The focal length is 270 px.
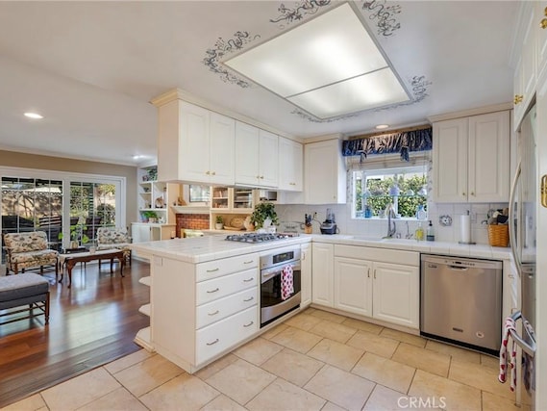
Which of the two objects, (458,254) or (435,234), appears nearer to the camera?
(458,254)

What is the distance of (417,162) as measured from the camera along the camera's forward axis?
11.0 feet

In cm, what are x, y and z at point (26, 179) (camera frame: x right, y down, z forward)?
(-487, -51, 531)

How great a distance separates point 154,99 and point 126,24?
3.41ft

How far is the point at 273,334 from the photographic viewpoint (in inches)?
110

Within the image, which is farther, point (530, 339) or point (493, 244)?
point (493, 244)

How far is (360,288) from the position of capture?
10.1ft

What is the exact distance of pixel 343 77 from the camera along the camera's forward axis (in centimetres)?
208

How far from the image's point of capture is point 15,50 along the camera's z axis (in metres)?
1.70

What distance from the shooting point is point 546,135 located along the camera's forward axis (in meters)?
1.05

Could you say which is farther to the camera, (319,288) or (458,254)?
(319,288)

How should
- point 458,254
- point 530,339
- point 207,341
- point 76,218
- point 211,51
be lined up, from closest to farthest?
point 530,339 < point 211,51 < point 207,341 < point 458,254 < point 76,218

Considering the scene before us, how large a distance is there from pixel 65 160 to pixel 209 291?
5.57 metres

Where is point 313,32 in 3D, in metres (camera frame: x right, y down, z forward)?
(0.23, -0.98, 1.56)

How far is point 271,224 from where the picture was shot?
162 inches

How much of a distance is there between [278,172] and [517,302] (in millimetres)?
2551

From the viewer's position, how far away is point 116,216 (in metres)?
6.69

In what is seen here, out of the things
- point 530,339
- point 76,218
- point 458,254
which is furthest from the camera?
point 76,218

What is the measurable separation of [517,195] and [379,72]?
46.9 inches

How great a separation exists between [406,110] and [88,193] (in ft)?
21.6

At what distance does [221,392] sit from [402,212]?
9.33 feet

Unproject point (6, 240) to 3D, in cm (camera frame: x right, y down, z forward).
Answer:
(-470, 61, 474)

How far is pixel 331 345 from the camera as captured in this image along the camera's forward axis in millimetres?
2599
